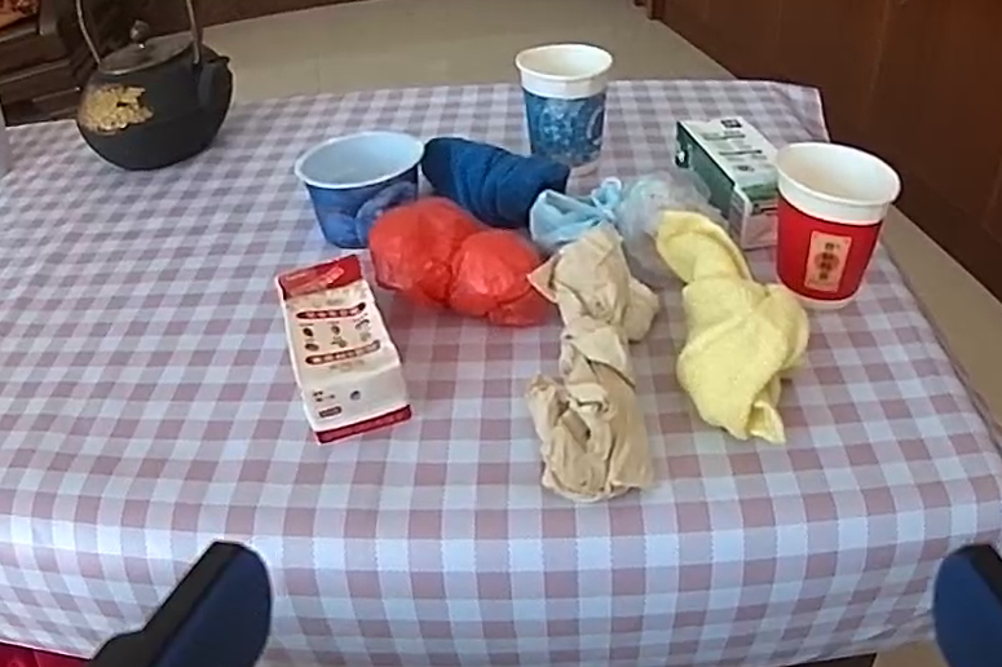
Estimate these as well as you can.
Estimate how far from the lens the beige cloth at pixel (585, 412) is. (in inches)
13.5 in
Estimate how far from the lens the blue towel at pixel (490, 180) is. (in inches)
19.5 in
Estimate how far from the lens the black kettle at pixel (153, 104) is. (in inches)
21.8 in
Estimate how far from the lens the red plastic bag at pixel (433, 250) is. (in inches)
16.4 in
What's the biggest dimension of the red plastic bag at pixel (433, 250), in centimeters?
9.2 cm
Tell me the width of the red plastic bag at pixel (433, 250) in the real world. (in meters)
0.049 m
